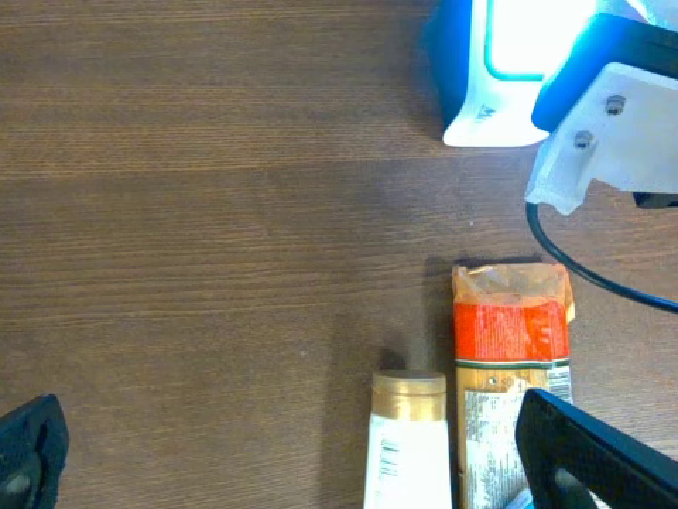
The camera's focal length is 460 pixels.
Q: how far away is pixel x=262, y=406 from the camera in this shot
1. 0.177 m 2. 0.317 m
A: 2. 0.317 m
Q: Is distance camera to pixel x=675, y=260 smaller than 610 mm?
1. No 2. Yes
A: 2. Yes
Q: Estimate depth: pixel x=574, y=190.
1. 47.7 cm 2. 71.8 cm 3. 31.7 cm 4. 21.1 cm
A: 4. 21.1 cm
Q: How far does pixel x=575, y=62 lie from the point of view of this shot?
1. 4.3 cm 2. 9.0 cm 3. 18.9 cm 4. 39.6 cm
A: 3. 18.9 cm
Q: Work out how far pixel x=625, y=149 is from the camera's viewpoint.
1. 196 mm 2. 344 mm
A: 1. 196 mm
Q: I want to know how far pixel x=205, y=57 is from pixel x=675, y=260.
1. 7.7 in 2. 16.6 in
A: 2. 16.6 in
